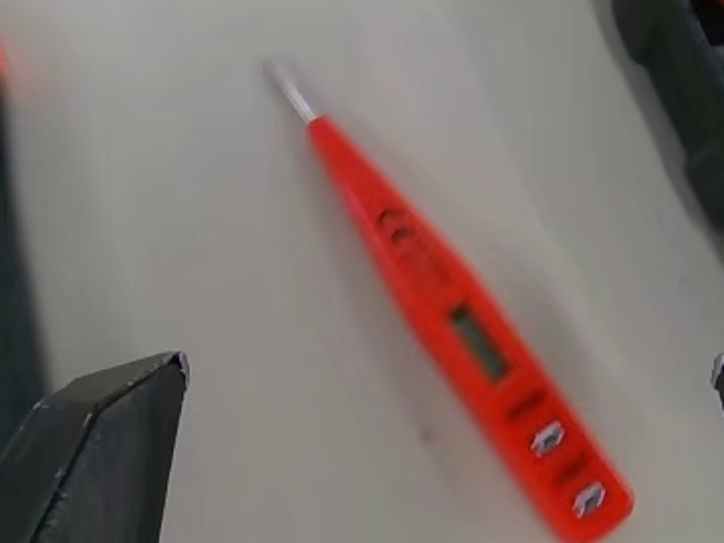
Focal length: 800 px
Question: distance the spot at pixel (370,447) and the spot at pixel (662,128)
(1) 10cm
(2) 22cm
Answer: (1) 10cm

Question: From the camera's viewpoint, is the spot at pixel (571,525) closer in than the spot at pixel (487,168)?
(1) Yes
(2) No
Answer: (1) Yes

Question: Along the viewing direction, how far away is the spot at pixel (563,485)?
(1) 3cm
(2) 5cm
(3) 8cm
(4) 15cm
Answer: (4) 15cm

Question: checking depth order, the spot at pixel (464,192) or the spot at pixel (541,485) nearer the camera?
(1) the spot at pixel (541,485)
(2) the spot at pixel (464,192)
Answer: (1) the spot at pixel (541,485)

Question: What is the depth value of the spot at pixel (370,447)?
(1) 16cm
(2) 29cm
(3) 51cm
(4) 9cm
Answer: (1) 16cm

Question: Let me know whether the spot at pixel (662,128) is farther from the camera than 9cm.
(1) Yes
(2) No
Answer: (1) Yes

